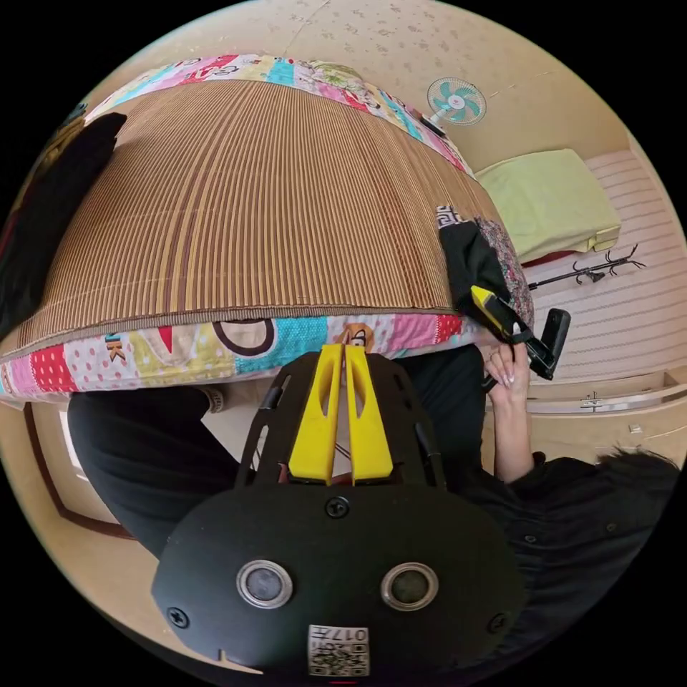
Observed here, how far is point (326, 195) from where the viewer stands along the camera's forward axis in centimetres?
31.5

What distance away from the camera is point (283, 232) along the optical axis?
26.7cm

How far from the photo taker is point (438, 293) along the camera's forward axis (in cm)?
41.7

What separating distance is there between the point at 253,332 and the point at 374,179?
468 millimetres

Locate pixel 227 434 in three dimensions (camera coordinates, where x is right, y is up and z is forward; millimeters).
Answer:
(-534, -376, 768)

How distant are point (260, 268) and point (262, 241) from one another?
45 millimetres

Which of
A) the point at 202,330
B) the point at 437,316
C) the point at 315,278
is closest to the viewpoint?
the point at 202,330

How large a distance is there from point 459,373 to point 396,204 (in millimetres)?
463

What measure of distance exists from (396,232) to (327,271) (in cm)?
21.6

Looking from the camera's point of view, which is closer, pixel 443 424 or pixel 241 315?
pixel 241 315

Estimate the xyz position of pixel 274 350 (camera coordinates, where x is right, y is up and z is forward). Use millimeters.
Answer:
(-96, 0, 257)

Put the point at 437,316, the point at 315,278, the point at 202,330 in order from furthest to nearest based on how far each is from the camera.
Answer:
the point at 437,316, the point at 315,278, the point at 202,330

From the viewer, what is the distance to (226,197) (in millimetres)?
222

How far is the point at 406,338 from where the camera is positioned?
1.225 ft

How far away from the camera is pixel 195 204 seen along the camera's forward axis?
19.8 cm

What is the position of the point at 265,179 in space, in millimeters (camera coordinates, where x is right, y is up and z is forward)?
(-142, 296, 258)

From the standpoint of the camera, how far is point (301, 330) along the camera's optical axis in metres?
0.270

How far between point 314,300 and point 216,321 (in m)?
0.133

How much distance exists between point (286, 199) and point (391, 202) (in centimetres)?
26.4

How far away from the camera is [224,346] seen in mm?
217

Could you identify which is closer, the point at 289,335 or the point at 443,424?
the point at 289,335

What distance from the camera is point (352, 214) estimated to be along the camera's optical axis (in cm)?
33.5

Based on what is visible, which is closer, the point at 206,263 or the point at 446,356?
the point at 206,263
